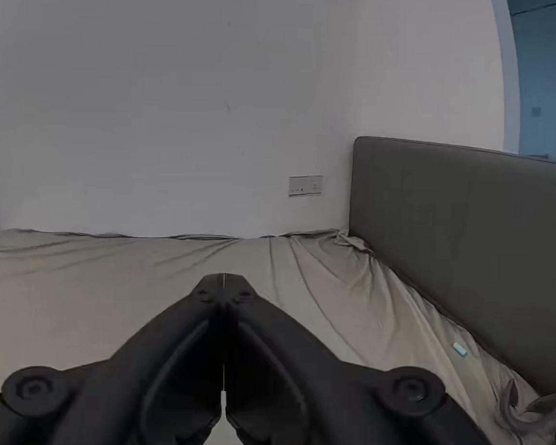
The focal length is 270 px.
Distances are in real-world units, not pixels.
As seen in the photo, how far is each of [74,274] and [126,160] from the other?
583 mm

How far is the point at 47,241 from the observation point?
1.039 metres

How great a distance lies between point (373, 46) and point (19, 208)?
207.8cm

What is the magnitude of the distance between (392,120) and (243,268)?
0.893m

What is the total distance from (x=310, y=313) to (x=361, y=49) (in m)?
1.255

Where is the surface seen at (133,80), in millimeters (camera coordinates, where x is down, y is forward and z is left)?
(-638, 999, 650)

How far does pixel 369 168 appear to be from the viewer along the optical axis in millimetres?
1225

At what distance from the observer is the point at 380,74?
1.111m

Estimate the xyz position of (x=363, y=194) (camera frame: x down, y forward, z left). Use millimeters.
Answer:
(-120, 1299, -417)

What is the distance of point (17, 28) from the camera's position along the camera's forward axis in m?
0.694

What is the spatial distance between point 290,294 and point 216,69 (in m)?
1.000

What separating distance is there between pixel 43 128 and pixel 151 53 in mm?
682

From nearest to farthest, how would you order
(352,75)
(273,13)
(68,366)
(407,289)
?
1. (68,366)
2. (407,289)
3. (273,13)
4. (352,75)

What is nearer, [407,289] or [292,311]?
[292,311]

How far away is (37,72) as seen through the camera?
83.5cm

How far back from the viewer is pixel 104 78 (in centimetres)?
95.6

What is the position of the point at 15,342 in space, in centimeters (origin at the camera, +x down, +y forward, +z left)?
(38.8, 46.9, 67.2)

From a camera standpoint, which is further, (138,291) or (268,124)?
(268,124)

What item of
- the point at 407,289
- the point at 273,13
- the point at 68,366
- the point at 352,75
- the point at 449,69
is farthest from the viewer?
the point at 352,75

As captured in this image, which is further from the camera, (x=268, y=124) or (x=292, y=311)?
(x=268, y=124)

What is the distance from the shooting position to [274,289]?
3.151 ft

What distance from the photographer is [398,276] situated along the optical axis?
40.98 inches

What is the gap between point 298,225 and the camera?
1.444 metres
